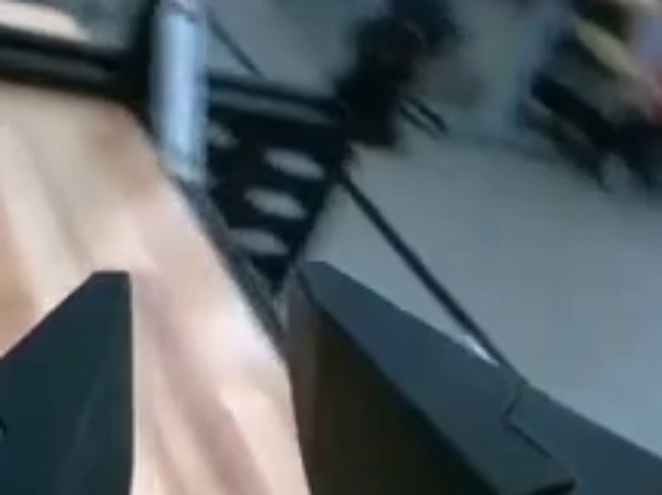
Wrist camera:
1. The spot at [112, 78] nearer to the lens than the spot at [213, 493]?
no
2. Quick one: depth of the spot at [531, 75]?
around 475.3 centimeters
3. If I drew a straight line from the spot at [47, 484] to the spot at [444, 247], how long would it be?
around 323.8 centimeters
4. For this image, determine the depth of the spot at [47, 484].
around 6.1 centimeters
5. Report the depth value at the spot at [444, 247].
around 327.9 centimeters
